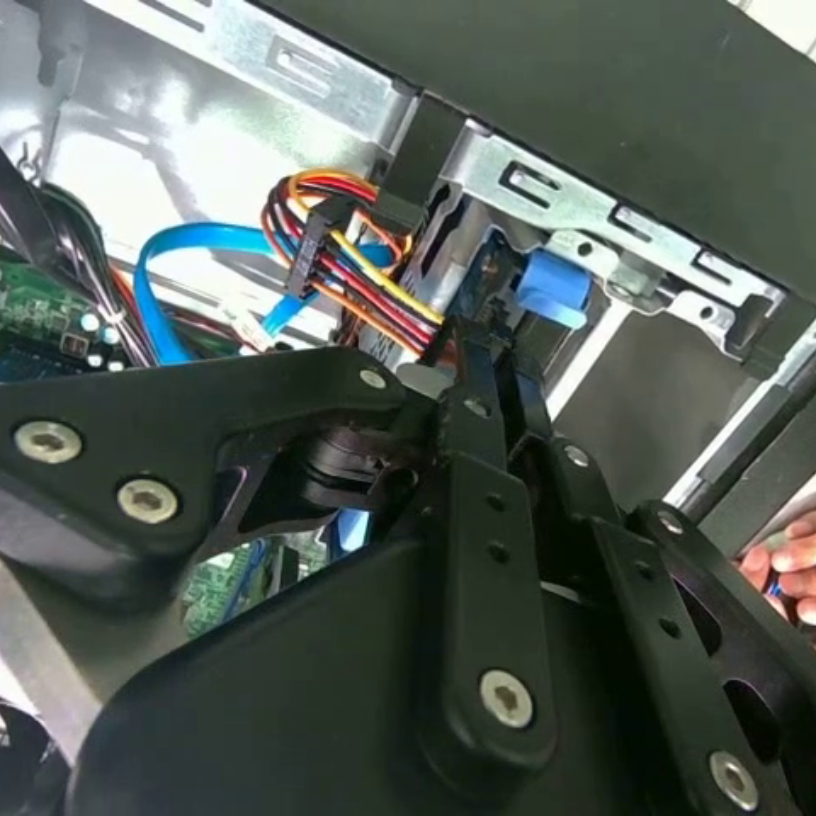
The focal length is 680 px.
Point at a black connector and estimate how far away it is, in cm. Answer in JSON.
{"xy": [334, 213], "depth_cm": 15.3}
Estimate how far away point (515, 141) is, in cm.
12.5
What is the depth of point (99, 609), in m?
0.066
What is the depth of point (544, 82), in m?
0.118
